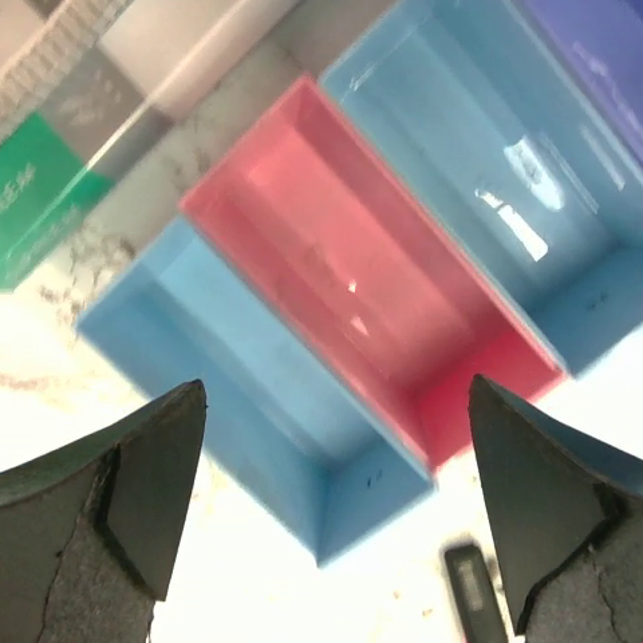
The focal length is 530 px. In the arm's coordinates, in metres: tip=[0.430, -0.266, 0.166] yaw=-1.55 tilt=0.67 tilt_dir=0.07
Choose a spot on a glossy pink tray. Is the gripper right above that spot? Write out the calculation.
Glossy pink tray: pixel (302, 206)
Where the gripper would land: (350, 302)
Gap right in the picture ≈ -0.026 m
Gap up in the picture ≈ 0.053 m
Picture right, in the arm's axes = (cos(yaw), sin(yaw)) = (cos(-1.55), sin(-1.55)) = (0.021, -1.000)
Picture up, in the arm's axes = (-sin(yaw), cos(yaw)) = (1.000, 0.021)
Move = gap right × picture right + gap up × picture up = -0.026 × (0.021, -1.000) + 0.053 × (1.000, 0.021) = (0.052, 0.027) m
New position = tip + move = (0.430, -0.266) + (0.052, 0.027) = (0.482, -0.239) m
Length of the move = √(0.052² + 0.027²) = 0.059 m
Lined up (within 0.02 m)? 0.059 ≥ 0.02, so no
